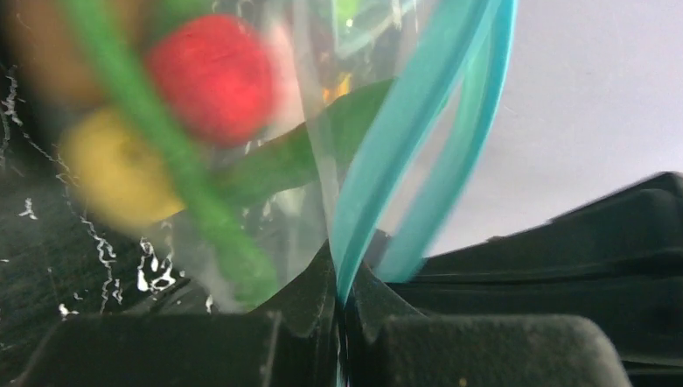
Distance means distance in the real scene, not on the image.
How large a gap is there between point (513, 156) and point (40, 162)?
2.303 ft

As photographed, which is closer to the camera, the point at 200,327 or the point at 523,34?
the point at 200,327

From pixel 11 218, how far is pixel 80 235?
0.162 ft

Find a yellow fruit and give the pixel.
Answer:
(114, 172)

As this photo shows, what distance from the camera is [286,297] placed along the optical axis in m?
0.09

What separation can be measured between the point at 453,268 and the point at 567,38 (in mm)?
633

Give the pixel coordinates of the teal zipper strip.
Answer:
(403, 137)

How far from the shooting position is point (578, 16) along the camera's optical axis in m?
0.59

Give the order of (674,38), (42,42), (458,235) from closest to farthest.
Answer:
(42,42), (674,38), (458,235)

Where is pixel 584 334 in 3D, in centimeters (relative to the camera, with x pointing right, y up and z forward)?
(2.1, -1.2, 3.2)

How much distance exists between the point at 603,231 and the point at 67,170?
1.022ft

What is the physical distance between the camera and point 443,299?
13.4 cm

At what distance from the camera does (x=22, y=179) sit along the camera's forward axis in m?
0.24

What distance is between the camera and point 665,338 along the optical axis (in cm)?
9.7

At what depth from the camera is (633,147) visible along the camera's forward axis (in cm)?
61.3

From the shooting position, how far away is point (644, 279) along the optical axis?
10.7 cm

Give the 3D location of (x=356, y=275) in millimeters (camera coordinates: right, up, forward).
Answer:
(4, -23, 105)

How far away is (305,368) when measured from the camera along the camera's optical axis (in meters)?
0.05

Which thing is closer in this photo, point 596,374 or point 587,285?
point 596,374
